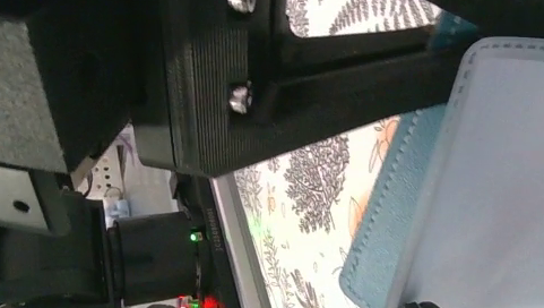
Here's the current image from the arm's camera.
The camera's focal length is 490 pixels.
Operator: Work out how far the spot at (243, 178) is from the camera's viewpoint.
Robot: ~30.7 centimeters
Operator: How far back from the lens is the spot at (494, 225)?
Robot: ~10.1 centimeters
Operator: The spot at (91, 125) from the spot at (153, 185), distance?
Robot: ~50.9 centimeters
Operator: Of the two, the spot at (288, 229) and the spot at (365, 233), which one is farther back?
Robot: the spot at (288, 229)
